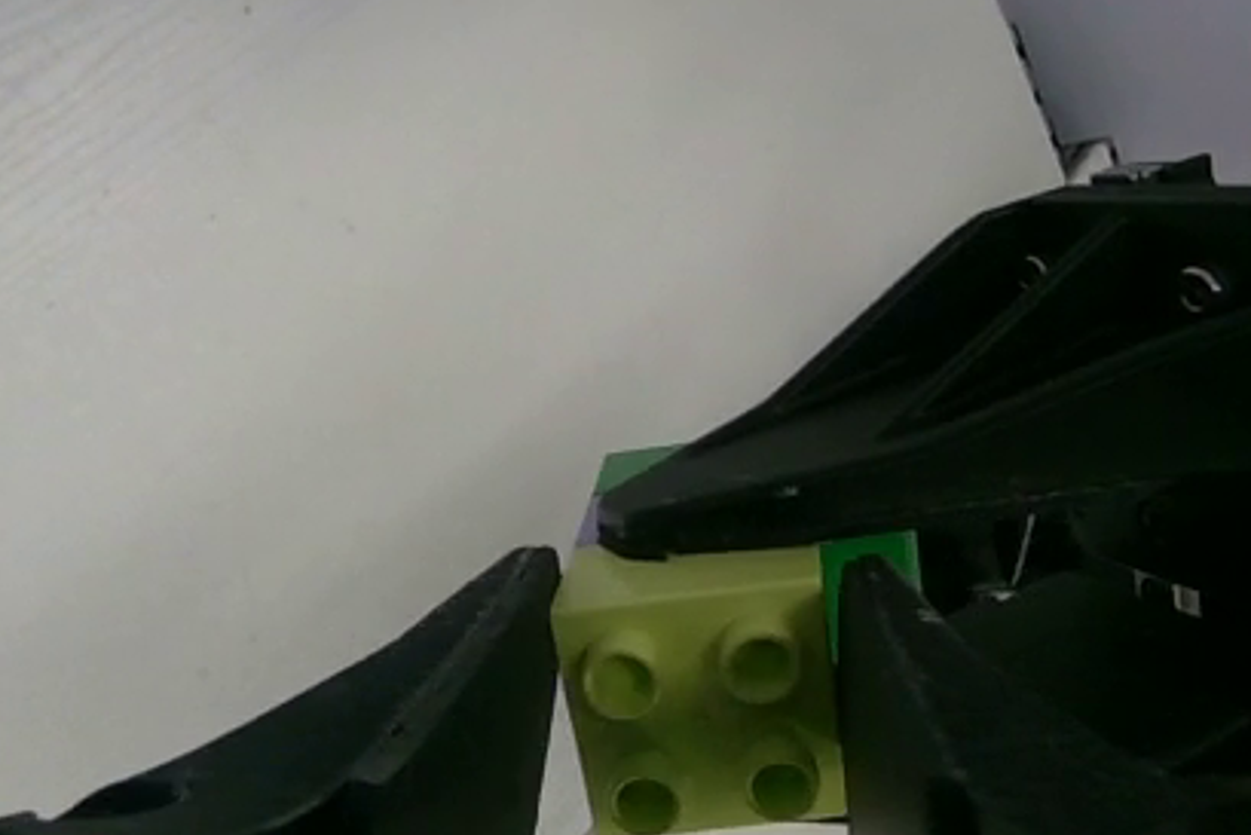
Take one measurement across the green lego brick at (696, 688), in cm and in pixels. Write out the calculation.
Real size ≈ 3.1 cm
Opposite edges: (683, 557), (710, 828)
Size in pixels = √((710 - 683)² + (828 - 557)²) = 272 px
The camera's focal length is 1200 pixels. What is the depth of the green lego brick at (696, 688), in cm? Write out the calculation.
Distance = focal length · real size / size in pixels = 1200 · 3.1 / 272 = 13.7 cm
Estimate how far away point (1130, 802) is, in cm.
7.3
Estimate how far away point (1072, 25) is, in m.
0.682
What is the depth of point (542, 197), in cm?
42.2
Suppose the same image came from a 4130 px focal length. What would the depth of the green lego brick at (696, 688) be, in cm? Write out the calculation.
Distance = focal length · real size / size in pixels = 4130 · 3.1 / 272 = 47.1 cm
